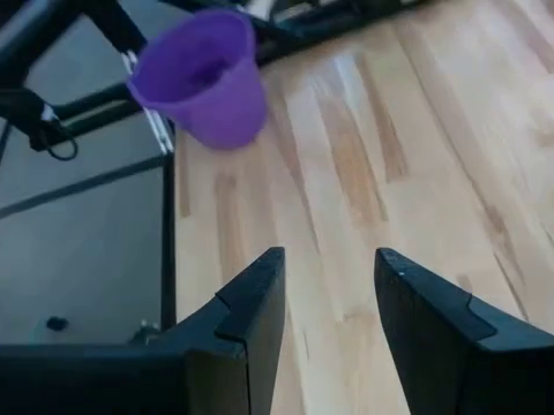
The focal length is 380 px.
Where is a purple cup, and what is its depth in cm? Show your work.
Location: (194, 81)
Edge pixels: (157, 39), (266, 107)
Apparent size = √((266 − 157)² + (107 − 39)²) = 128 px
Real size ≈ 16.7 cm
Distance from the camera = focal length × real size ÷ apparent size = 380 × 16.7 ÷ 128 = 49.6 cm
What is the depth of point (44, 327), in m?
1.454
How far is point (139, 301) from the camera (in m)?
1.435
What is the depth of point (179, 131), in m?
0.597
